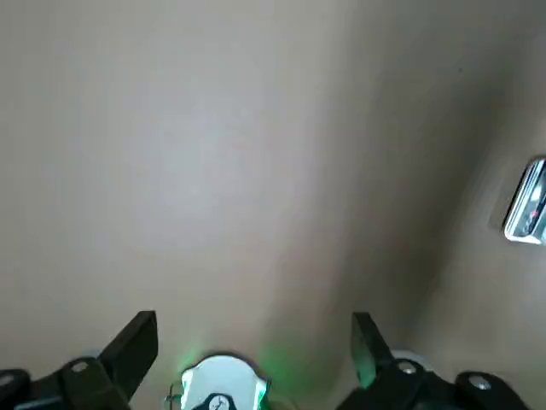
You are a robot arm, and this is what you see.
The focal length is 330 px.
Prompt: Depth estimate for pixel (286, 52), please. Answer in mm. No need to be exact. Just the number.
Response: 510

Prompt: Estimate the distance from the camera to pixel (16, 234). Answer in mm. No need to be exact. Just the number.
Response: 627

Prompt: How far back from the lens is pixel (265, 155)? Answer in mm. No need to be exact. Just the number.
Response: 566

Prompt: Which is closer: pixel (272, 252), pixel (158, 68)?
Response: pixel (158, 68)

